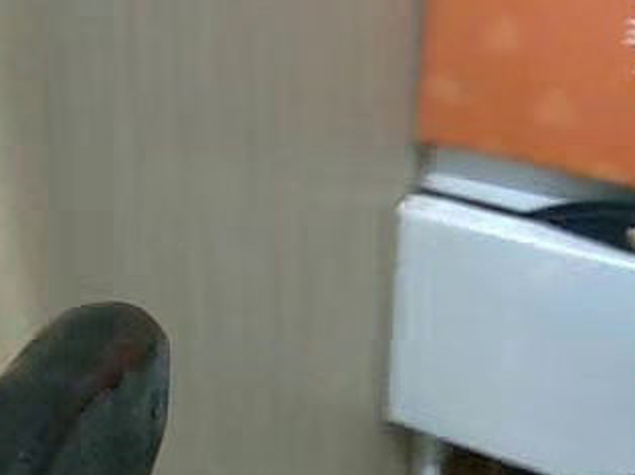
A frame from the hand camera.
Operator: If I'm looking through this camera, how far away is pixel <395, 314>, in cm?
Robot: roughly 50.5 cm
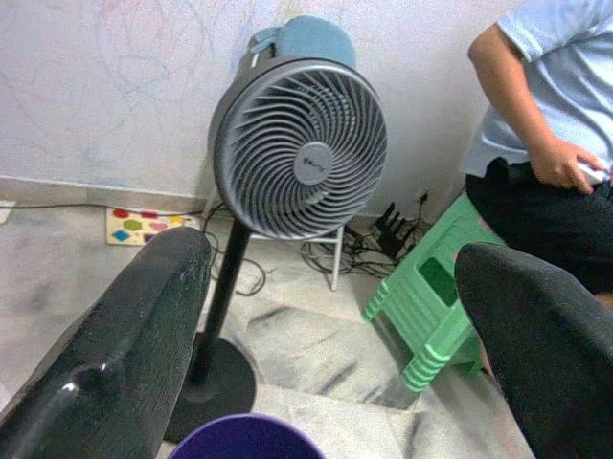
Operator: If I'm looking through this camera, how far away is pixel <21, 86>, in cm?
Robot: roughly 102.0 cm
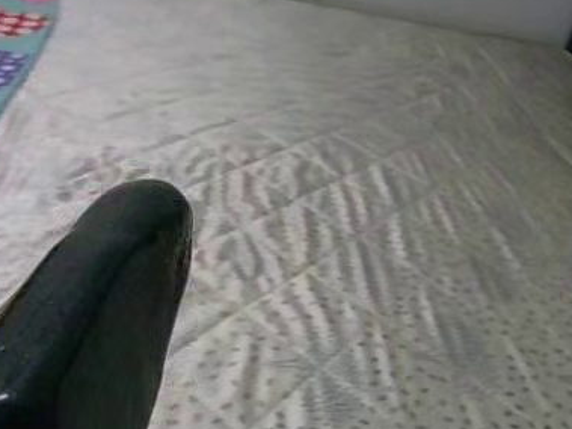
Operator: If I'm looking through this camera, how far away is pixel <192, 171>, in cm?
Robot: roughly 79.7 cm
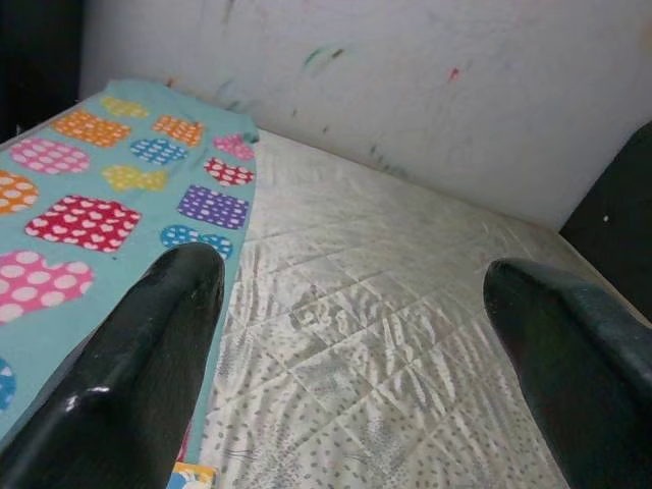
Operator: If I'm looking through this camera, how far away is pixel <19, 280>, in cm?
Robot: roughly 54.1 cm
